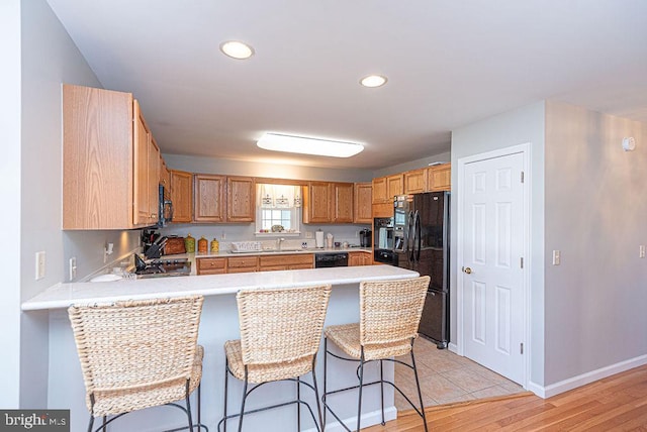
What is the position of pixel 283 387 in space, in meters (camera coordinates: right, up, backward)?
(-0.25, -1.07, -1.97)

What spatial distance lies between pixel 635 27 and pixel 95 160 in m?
2.95

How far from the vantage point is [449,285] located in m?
3.65

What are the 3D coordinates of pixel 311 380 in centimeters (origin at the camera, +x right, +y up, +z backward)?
(-8, -107, -206)

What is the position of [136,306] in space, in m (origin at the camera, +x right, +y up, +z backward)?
(-0.72, -0.35, -1.22)

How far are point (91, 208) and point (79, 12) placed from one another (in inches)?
38.7

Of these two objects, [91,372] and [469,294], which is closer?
[91,372]

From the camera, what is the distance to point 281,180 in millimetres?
5578

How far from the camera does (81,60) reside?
1.97 meters

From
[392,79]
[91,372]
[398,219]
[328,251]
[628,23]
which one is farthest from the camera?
[328,251]

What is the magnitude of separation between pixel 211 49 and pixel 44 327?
1.71 metres

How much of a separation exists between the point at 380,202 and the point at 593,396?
327 centimetres

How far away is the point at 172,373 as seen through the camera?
1320 mm

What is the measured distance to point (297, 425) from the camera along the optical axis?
78.7 inches

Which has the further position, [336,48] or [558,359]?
[558,359]

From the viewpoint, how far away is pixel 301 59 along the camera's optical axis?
79.0 inches

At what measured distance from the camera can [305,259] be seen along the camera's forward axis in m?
5.26

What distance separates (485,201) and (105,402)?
10.7 ft

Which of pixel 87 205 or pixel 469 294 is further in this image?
pixel 469 294

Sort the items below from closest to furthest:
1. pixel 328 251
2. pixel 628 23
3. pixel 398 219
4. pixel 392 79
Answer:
pixel 628 23 < pixel 392 79 < pixel 398 219 < pixel 328 251

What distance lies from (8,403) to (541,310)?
3.38m

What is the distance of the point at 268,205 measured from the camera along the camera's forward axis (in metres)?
5.75

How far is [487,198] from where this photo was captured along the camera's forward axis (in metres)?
3.15
